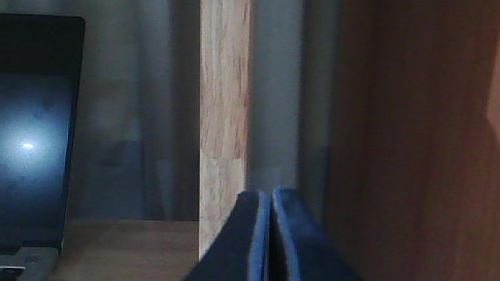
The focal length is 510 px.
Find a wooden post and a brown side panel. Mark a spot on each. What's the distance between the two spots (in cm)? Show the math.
Wooden post: pixel (226, 55), depth ≈ 22.6 cm
Brown side panel: pixel (453, 105), depth ≈ 37.1 cm
Gap across the image ≈ 15.6 cm
Depth gap = 37.1 − 22.6 = 14.5 cm
Total distance = √(gap across the image² + depth gap²) = √(15.6² + 14.5²) = 21.3 cm
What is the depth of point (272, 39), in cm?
62.2
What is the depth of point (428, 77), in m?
0.407
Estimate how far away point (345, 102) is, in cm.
63.1
